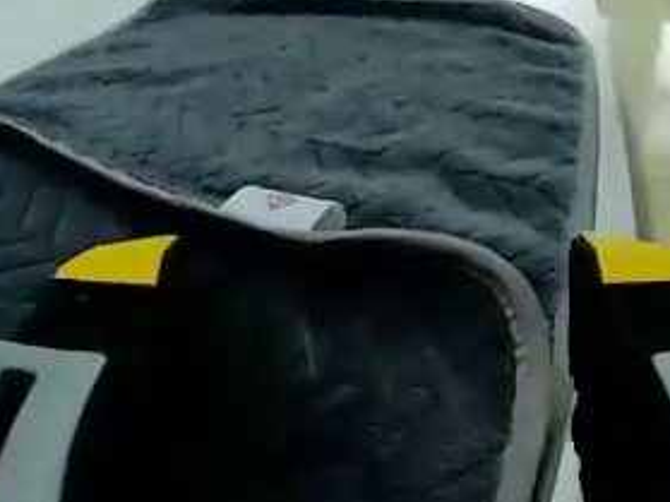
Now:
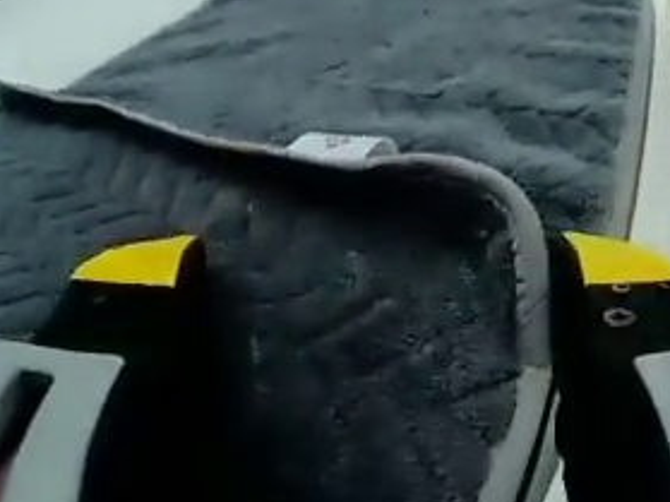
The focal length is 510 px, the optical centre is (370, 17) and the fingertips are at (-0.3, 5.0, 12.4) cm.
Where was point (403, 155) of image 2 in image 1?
[356, 229]
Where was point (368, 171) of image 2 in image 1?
[320, 245]
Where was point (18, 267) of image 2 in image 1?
out of view
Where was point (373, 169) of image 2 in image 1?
[325, 243]
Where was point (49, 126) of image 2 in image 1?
out of view
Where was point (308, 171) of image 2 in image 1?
[248, 235]
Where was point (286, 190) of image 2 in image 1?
[221, 252]
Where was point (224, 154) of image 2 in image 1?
[150, 204]
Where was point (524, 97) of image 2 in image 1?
[472, 160]
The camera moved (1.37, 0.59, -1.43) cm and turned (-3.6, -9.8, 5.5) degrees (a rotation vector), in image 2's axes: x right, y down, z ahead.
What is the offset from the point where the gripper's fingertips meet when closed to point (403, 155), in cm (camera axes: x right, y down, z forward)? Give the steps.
In image 1: (356, 229)
Lens distortion: small
Without the rotation = (356, 229) rotated by (3.6, 9.8, -5.5) degrees = (462, 191)
Parallax in x = 462 - 403 = 59 px
Pixels from centre = 462 - 370 = 92 px
Depth = (focal length × move right - pixels from centre × move ahead) / parallax = (510 × 1.37 - 92 × (-1.43)) / 59 = (698.7 - (-131.56)) / 59 = 830.26 / 59 = 14.1 cm
Right of the camera = (x - centre x) × depth / focal length = (403 - 370) × 14.1 / 510 = 0.9 cm
Down from the camera = (y - centre y) × depth / focal length = (155 - 17) × 14.1 / 510 = 3.8 cm
From the fingertips = (right, down, depth) - fingertips = (0.9, 3.8, 14.1) - (-0.3, 5.0, 12.4) = (1.2, -1.2, 1.7) cm
Would the fingertips close on that exact spot? no
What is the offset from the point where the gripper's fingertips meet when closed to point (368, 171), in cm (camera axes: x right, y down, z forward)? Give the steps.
In image 1: (320, 245)
Lens distortion: significant, but it mostly cancels in the depth
Without the rotation = (320, 245) rotated by (3.6, 9.8, -5.5) degrees = (428, 207)
Parallax in x = 428 - 368 = 60 px
Pixels from centre = 428 - 370 = 58 px
Depth = (focal length × move right - pixels from centre × move ahead) / parallax = (510 × 1.37 - 58 × (-1.43)) / 60 = (698.7 - (-82.94)) / 60 = 781.64 / 60 = 13.0 cm
Right of the camera ≈ 0.0 cm
Down from the camera ≈ 4.1 cm
From the fingertips = (right, down, depth) - fingertips = (0.0, 4.1, 13.0) - (-0.3, 5.0, 12.4) = (0.3, -0.9, 0.6) cm
Would the fingertips close on that exact spot? maybe
